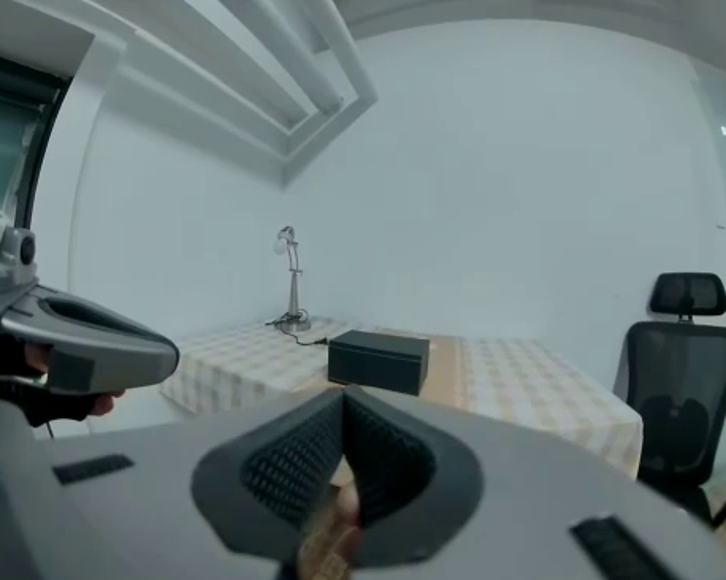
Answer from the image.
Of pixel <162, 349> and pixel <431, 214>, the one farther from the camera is pixel <431, 214>.
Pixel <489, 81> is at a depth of 81.8 cm.
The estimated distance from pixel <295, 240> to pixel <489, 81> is 124.9 cm.
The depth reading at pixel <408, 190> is 98.6 cm.
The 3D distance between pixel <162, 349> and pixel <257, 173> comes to 116.6 cm.
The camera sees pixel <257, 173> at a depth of 102.4 cm.
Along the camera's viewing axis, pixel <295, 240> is 118.8 cm out.
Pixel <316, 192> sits 113.5 cm from the camera.
